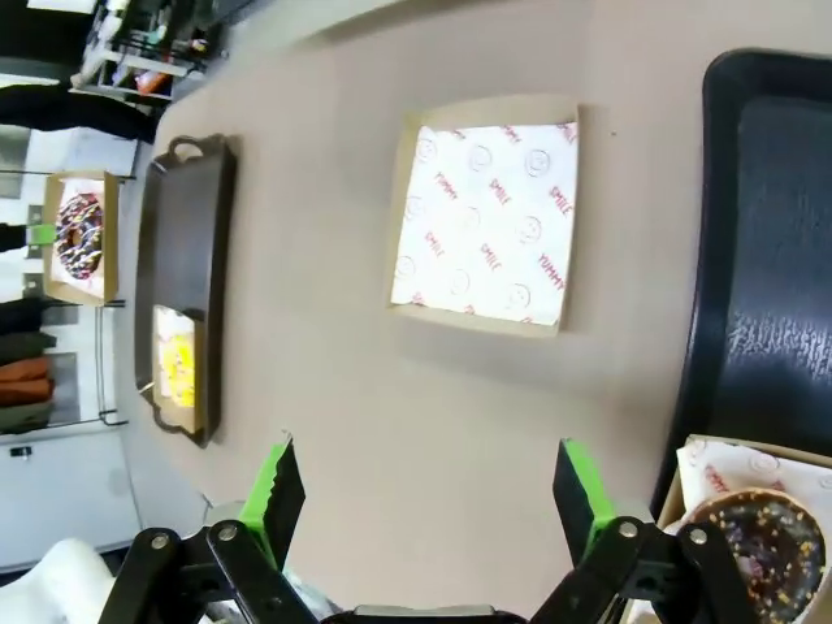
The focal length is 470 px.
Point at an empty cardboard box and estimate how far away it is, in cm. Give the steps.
Location: (484, 216)
Edges: (474, 329), (493, 97)
Size in pixels = sqrt((493 - 474)^2 + (329 - 97)^2) = 233 px
True size: about 15.9 cm
Distance = focal length * true size / size in pixels = 470 * 15.9 / 233 = 32.1 cm
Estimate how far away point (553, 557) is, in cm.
28.7
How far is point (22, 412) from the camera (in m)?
2.587
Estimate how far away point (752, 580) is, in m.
0.176
